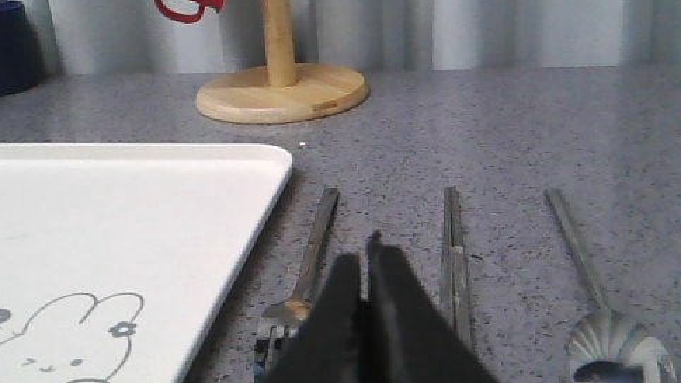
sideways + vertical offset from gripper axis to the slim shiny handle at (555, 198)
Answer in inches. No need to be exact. 4 right and 4 down
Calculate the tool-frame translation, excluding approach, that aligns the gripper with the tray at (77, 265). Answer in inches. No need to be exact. 6 left and 5 down
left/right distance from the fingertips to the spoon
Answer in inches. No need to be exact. 4 right
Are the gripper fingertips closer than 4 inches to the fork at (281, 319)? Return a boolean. false
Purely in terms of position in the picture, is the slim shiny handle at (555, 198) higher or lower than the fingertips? higher
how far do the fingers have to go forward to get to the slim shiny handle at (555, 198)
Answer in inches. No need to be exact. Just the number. 10
